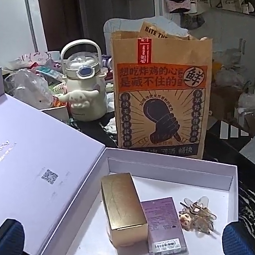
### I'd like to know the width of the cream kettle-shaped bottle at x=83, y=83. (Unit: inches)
4 inches.

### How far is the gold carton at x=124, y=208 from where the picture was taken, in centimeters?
29 centimeters.

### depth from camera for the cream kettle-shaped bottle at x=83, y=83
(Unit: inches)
20 inches.

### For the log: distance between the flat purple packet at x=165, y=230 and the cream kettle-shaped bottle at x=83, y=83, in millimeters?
358 millimeters.

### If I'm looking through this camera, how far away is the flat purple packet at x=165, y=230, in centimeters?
31 centimeters.

